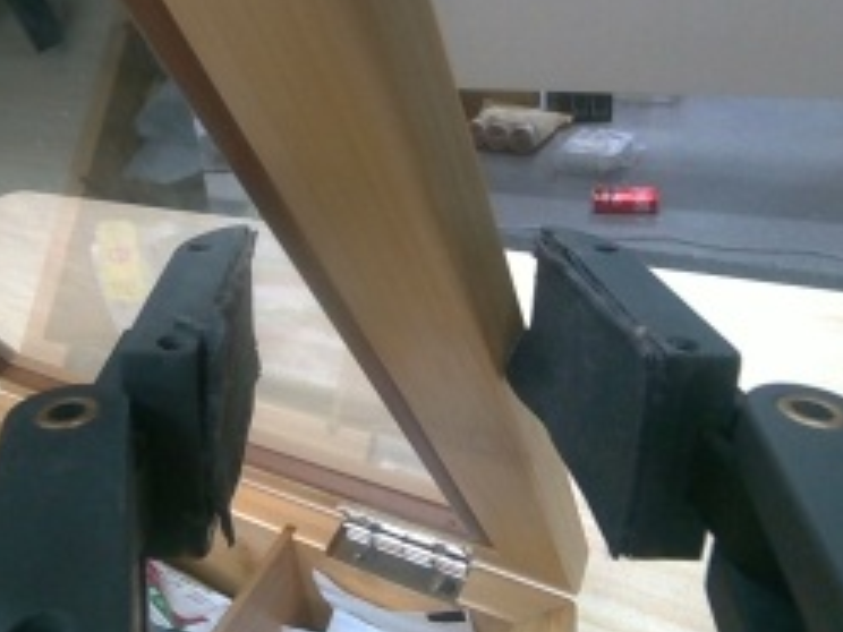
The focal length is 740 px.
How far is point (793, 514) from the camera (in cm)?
5.5
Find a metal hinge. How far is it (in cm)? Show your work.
Pixel: (402, 555)
Endpoints: (338, 531), (465, 579)
Span in the image = √((465 − 338)² + (579 − 531)²) = 136 px
Actual span ≈ 3.8 cm
Distance = focal length × actual span ÷ span in the image = 740 × 3.8 ÷ 136 = 20.7 cm
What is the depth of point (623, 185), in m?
1.757
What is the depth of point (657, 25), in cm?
137.7
